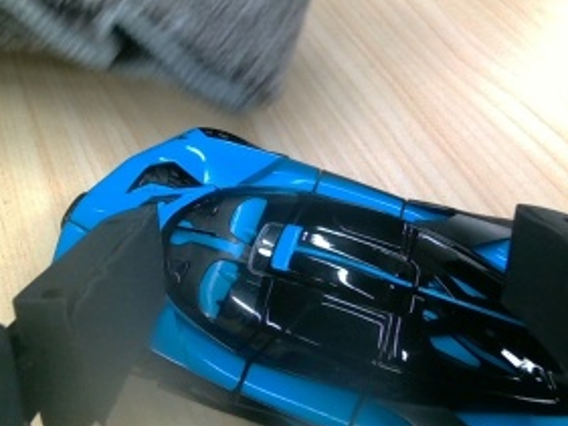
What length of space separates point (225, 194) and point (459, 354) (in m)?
0.067

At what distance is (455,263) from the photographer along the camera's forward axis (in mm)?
102

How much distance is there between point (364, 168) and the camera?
15.4 centimetres

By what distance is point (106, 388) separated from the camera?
0.225ft

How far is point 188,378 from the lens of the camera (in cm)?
9.6

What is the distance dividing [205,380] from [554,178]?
138 millimetres

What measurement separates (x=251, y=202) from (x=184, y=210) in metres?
0.017

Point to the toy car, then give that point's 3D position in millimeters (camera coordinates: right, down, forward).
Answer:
[271, 196], at (-3, -4, 115)

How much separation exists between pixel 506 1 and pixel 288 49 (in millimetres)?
142

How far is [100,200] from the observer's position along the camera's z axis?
0.347 ft

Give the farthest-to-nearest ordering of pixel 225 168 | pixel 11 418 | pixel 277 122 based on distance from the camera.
pixel 277 122, pixel 225 168, pixel 11 418

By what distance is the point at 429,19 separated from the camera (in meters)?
0.202

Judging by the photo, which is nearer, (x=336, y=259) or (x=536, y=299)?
(x=536, y=299)

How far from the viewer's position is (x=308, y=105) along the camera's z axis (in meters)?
0.170

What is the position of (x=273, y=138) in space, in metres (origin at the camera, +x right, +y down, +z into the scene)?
(-0.004, -0.027, 0.161)

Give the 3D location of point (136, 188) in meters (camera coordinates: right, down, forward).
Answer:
(-0.038, -0.006, 0.113)

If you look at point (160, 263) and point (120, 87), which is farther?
point (120, 87)

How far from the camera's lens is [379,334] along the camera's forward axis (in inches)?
3.67
